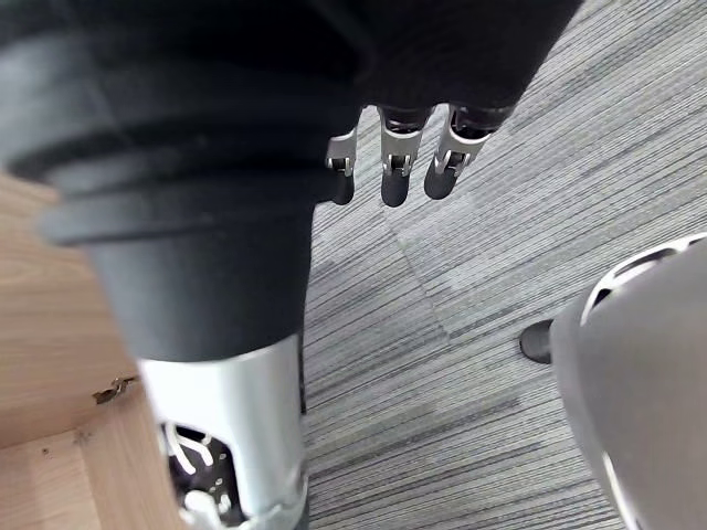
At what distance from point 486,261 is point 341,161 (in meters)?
0.472

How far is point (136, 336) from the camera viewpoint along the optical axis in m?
0.052

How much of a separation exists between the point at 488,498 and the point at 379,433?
197 mm

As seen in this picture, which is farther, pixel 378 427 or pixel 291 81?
pixel 378 427

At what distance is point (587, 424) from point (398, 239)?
51.7 cm

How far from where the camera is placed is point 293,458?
0.210ft

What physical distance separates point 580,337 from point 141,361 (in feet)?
0.514

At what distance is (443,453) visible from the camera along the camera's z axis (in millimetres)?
561

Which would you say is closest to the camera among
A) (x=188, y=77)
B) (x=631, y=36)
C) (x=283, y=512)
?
(x=188, y=77)

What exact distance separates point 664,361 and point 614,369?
16mm

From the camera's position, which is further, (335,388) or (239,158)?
(335,388)

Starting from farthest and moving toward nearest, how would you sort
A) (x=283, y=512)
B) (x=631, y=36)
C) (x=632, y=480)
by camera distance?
(x=631, y=36)
(x=632, y=480)
(x=283, y=512)

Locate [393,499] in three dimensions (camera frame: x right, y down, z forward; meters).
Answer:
(0.089, 0.393, 0.591)

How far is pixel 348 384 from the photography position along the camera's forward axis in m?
0.643

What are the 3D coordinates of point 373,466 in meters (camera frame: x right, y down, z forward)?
(0.055, 0.345, 0.611)

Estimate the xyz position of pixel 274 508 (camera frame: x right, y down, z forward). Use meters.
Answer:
(-0.013, 0.043, 0.062)

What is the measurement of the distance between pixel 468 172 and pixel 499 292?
21.3 centimetres

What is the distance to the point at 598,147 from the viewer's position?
0.502 m

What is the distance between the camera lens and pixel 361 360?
63.5 cm

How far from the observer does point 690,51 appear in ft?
1.504

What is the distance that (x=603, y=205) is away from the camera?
494mm

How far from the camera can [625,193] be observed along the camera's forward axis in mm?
483

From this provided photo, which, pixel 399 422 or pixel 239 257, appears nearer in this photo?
pixel 239 257
